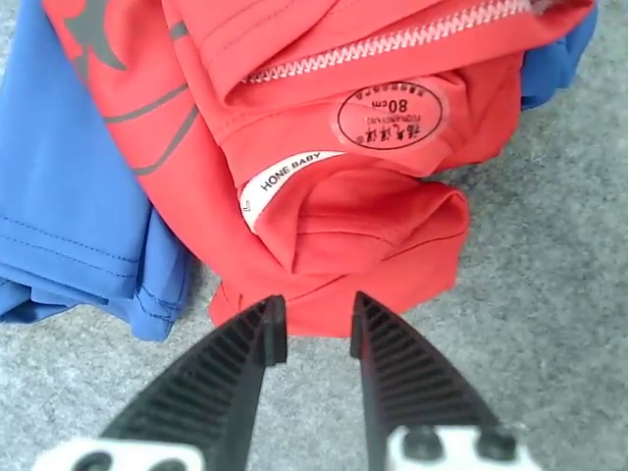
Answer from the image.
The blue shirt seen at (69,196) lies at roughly 15 cm from the camera.
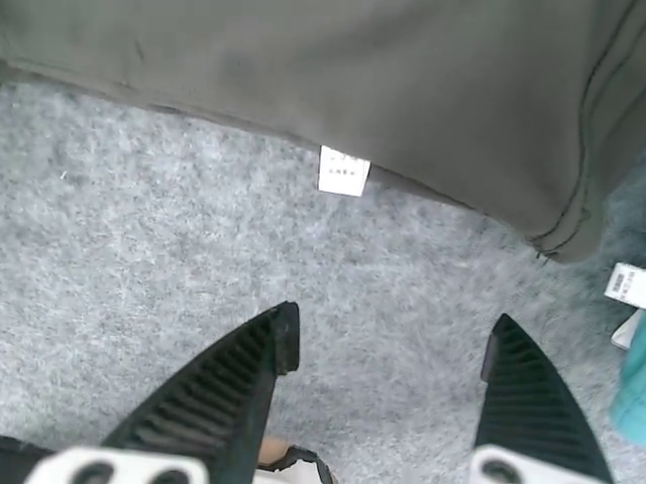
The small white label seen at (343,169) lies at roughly 15 cm from the camera.
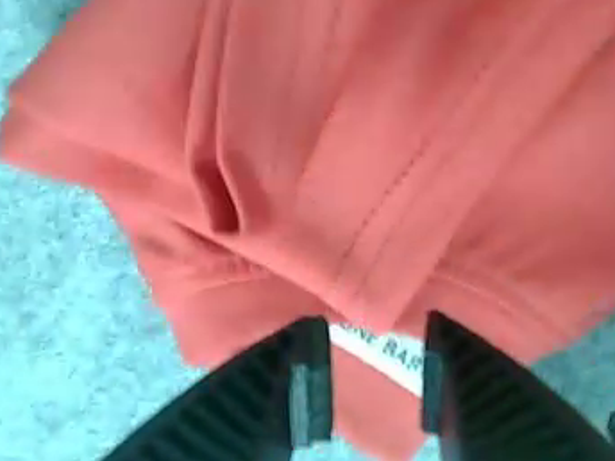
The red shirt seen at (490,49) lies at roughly 15 cm from the camera.
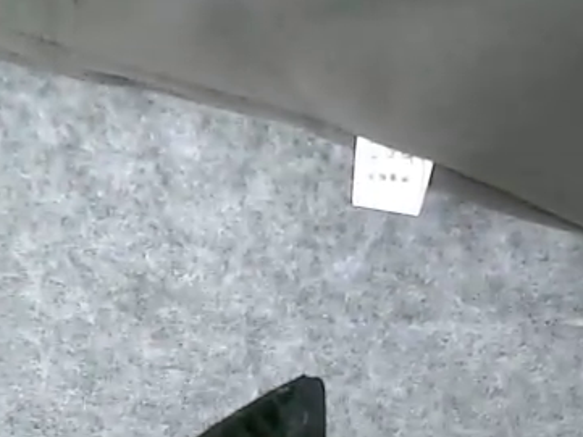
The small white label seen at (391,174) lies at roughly 15 cm from the camera.
